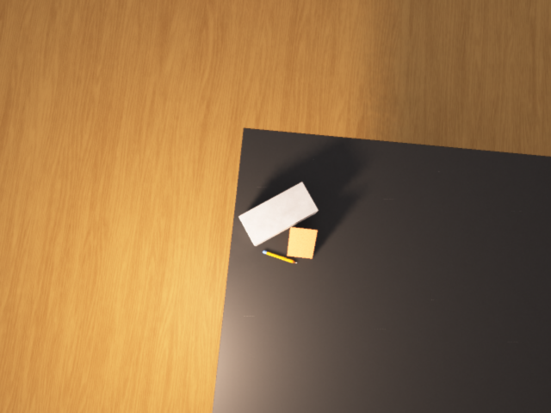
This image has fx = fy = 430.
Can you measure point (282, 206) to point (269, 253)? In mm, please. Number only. 147
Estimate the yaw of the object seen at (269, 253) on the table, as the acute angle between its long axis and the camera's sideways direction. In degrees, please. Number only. 19
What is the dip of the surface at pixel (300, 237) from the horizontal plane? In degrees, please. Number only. 46
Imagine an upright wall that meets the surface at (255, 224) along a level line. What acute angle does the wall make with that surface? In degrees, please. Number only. 90
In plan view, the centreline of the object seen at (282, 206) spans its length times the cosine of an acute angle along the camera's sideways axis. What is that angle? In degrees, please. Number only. 29
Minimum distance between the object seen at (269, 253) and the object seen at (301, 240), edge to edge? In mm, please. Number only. 7
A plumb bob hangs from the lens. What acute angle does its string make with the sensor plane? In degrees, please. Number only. 83
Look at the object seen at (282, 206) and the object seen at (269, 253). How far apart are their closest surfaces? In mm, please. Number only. 21
